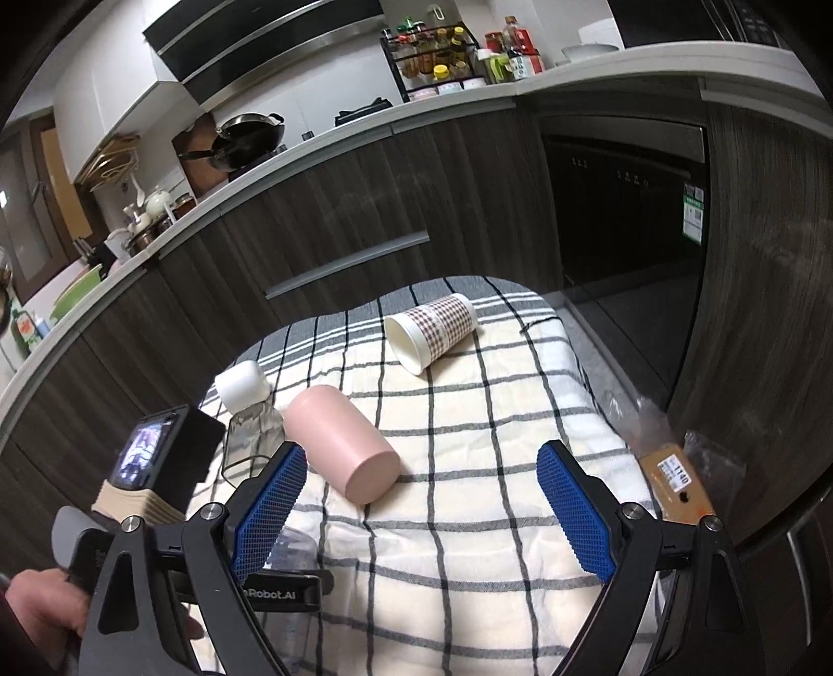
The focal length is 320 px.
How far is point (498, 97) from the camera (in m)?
0.658
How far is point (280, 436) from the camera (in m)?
0.333
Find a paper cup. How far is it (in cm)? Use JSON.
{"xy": [420, 334], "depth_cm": 33.6}
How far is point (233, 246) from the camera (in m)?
0.892
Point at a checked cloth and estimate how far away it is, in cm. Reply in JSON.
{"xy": [458, 573], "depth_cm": 19.3}
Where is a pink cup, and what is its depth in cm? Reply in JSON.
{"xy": [345, 449], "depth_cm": 24.4}
